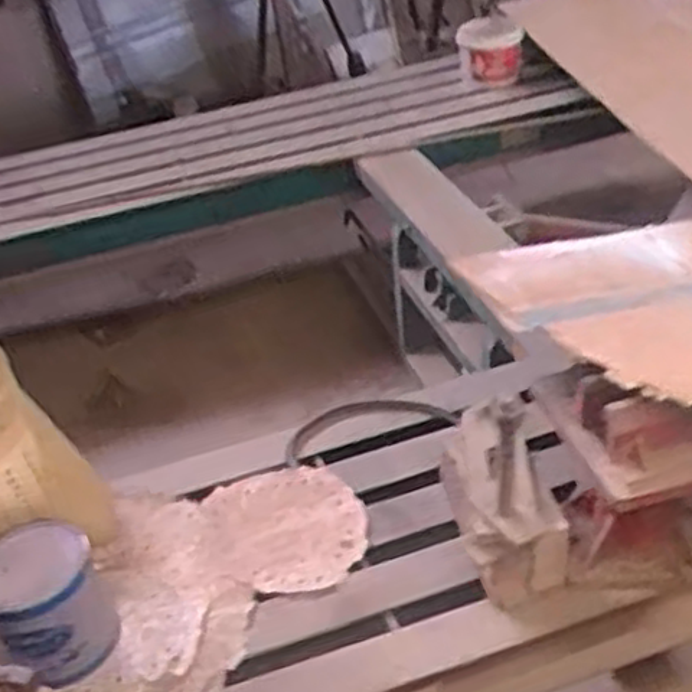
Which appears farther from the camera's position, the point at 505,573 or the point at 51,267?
the point at 51,267

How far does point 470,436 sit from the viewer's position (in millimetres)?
1429

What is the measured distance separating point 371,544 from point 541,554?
0.825ft

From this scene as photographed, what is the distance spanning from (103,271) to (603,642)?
1877mm

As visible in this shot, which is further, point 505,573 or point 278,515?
point 278,515

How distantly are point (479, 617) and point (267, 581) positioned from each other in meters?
0.31

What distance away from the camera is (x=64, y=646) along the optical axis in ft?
3.93

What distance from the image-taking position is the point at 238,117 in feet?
9.49

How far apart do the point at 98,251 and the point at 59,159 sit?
31.2 centimetres

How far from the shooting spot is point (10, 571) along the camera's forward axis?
4.115 feet

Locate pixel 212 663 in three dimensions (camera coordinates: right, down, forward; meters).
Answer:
(-0.179, 0.425, 1.264)

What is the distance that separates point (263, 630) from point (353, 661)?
13.4 centimetres

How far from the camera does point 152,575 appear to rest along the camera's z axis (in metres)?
1.38

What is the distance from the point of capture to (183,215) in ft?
8.24

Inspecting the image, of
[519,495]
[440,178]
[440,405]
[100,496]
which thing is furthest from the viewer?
[440,178]

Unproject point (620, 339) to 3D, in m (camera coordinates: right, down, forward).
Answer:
(0.369, -0.009, 1.271)

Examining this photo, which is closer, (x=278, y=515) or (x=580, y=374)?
(x=580, y=374)

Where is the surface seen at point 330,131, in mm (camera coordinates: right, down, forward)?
(-47, -664, 2908)

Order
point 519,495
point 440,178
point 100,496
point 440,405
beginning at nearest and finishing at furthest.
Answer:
point 519,495 → point 100,496 → point 440,405 → point 440,178

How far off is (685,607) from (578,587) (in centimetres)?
19.2

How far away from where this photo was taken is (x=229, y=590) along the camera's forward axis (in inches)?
53.79

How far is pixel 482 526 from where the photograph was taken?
122.1cm

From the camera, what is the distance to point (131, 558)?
141.1 centimetres
